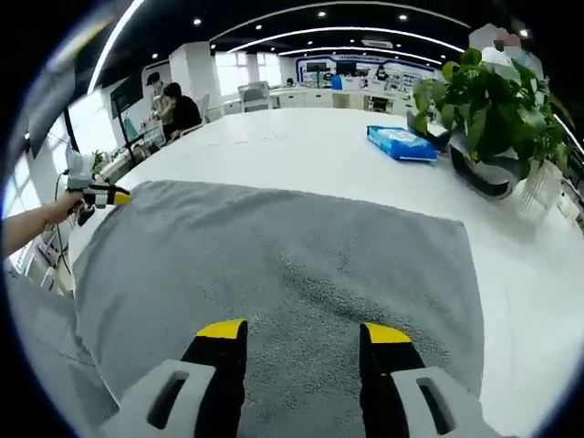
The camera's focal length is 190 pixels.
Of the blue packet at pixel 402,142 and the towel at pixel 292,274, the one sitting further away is the blue packet.
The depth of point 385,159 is 33.4 cm.
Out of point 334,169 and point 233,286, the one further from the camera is point 334,169.
